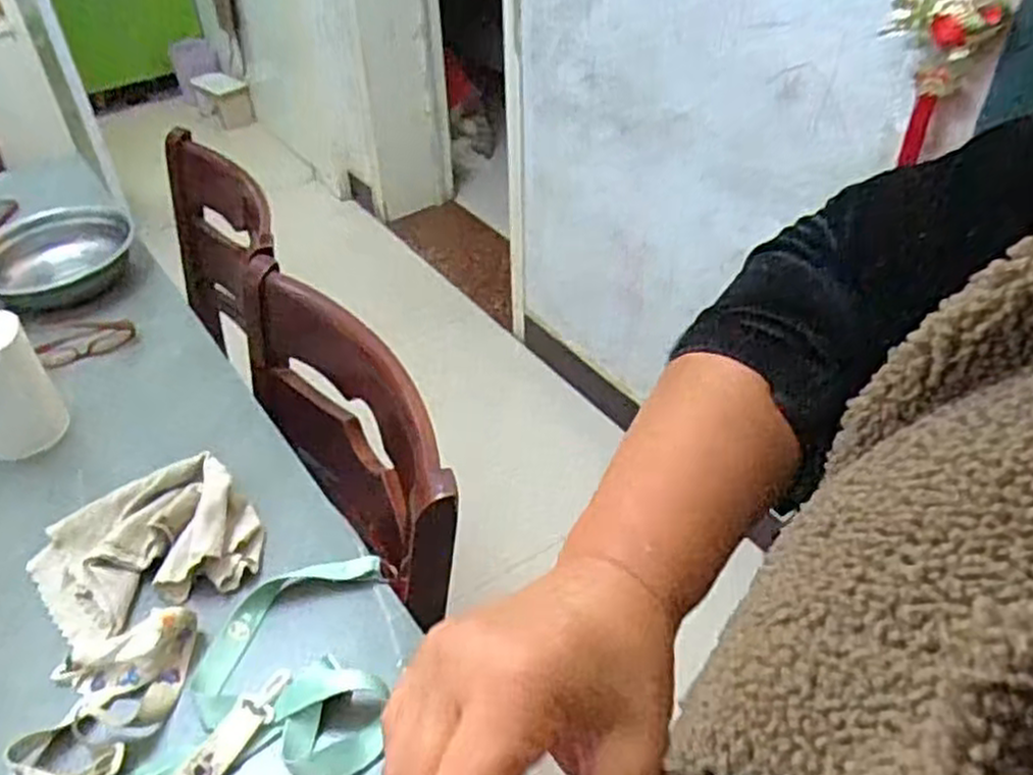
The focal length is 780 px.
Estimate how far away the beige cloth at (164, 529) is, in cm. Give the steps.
Edges: (41, 601), (254, 506)
Real span: about 20.6 cm
Span in the image = sqrt((254 - 41)^2 + (601 - 506)^2) = 233 px
Distance = focal length * real span / span in the image = 780 * 20.6 / 233 = 69.0 cm
